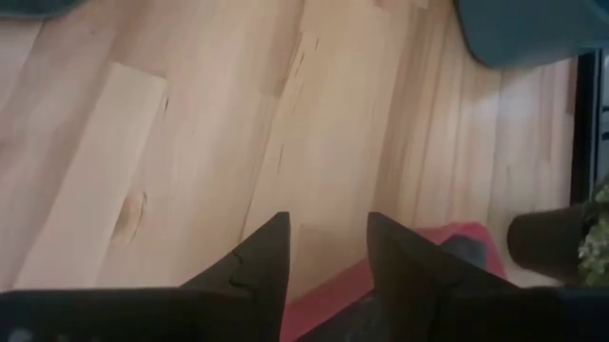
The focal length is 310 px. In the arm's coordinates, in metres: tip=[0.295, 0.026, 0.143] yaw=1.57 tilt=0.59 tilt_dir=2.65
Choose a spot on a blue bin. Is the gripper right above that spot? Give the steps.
Blue bin: at (525, 33)
Spot straight below the gripper: (256, 222)
Gap right in the image ~ 0.261 m
Gap up in the image ~ 0.190 m
Image right, in the arm's axes = (cos(yaw), sin(yaw)) = (cos(1.57), sin(1.57)) = (0.001, 1.000)
Image up, in the arm's axes = (-sin(yaw), cos(yaw)) = (-1.000, 0.001)
Move = gap right * image right + gap up * image up = 0.261 * (0.001, 1.000) + 0.190 * (-1.000, 0.001) = (-0.190, 0.261) m
New position = tip + move = (0.295, 0.026) + (-0.190, 0.261) = (0.105, 0.287) m
Distance to move = sqrt((-0.190)**2 + 0.261**2) = 0.323 m
Lined up (within 0.02 m)? 0.323 >= 0.02, so no
